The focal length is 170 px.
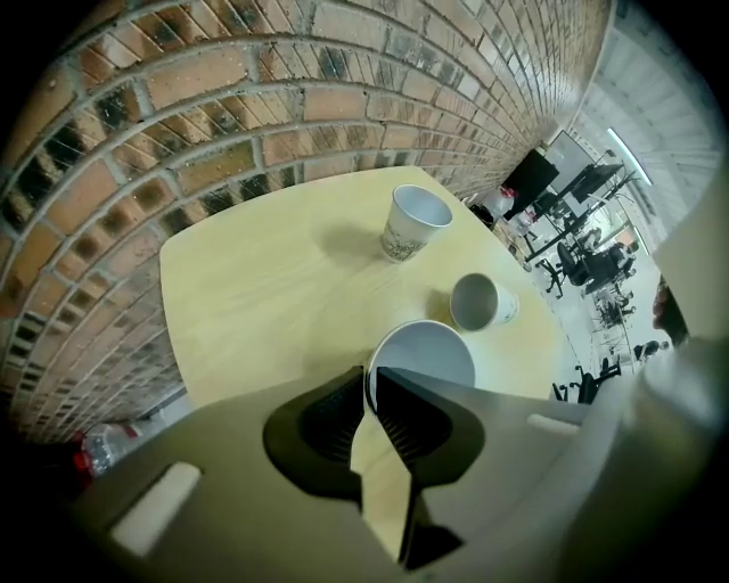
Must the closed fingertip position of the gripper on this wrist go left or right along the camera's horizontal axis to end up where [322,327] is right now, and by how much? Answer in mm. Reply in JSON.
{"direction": "left", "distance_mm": 55}

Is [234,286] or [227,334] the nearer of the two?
[227,334]

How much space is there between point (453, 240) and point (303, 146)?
0.312 meters

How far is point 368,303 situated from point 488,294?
0.474ft

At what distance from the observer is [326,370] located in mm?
161

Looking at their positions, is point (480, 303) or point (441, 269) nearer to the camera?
point (480, 303)

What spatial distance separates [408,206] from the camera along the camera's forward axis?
209 mm

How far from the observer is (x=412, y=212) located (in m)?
0.217

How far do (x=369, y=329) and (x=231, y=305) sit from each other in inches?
6.29

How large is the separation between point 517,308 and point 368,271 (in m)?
0.220

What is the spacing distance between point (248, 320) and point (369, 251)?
0.579ft

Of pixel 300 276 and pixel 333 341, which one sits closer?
pixel 333 341

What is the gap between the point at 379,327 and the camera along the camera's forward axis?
195mm

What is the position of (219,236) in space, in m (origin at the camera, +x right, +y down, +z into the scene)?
(-0.210, -0.070, 0.196)

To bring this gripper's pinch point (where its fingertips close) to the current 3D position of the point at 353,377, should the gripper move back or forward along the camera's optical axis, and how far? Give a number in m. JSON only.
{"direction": "back", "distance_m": 0.020}

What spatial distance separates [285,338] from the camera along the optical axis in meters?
0.165

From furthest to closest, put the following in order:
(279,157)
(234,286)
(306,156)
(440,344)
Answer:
(306,156)
(279,157)
(234,286)
(440,344)

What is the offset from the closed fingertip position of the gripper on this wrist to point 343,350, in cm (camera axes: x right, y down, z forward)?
(-3.3, 1.5, 6.4)

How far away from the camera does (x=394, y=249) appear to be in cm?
22.0

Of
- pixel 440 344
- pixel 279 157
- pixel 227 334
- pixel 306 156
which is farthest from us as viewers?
pixel 306 156

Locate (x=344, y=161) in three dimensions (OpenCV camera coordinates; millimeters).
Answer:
(-44, -248, 298)

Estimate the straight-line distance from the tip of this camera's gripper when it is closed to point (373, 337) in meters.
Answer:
0.078

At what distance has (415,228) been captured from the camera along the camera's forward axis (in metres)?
0.175

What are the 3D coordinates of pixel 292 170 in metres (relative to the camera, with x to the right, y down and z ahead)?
(-0.127, -0.196, 0.247)

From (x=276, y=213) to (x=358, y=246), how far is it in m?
0.139

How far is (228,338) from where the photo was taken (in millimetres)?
149

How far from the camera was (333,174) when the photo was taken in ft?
1.021
